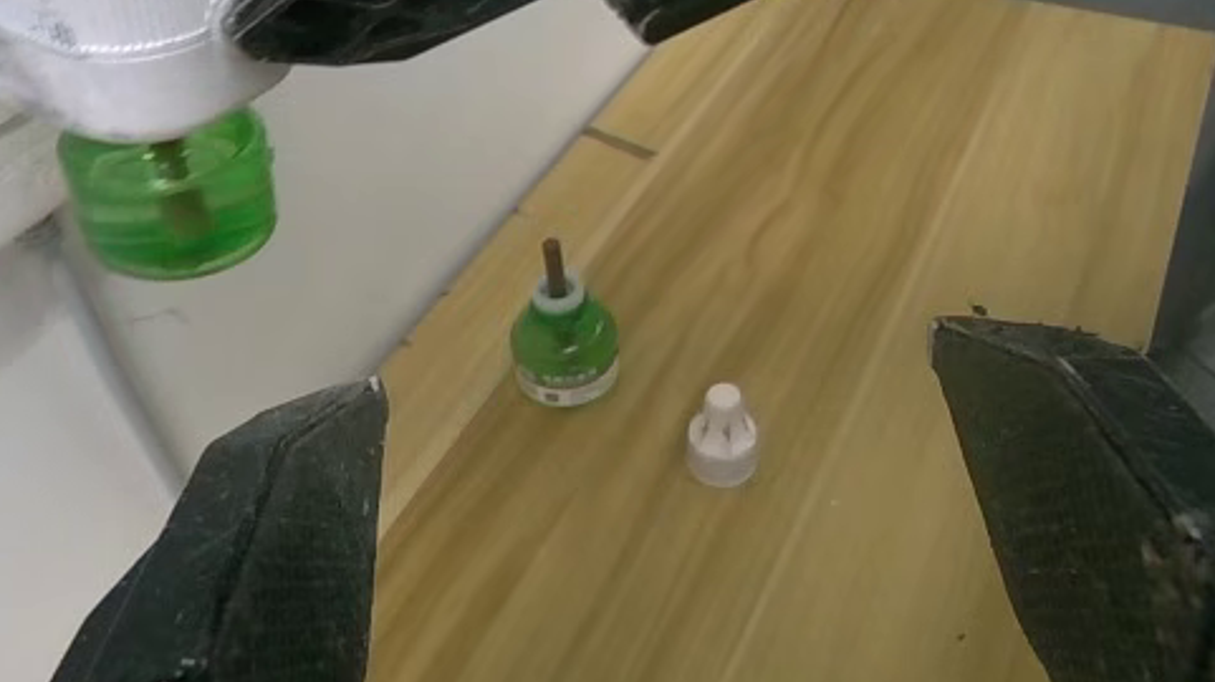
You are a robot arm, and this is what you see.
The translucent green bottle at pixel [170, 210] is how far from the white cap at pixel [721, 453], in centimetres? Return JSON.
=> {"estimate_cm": 23.2}
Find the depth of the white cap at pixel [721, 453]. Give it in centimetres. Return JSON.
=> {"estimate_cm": 36.9}
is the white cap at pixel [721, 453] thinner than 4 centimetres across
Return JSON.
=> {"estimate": true}
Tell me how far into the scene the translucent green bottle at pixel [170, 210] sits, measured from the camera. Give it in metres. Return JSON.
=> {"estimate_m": 0.193}
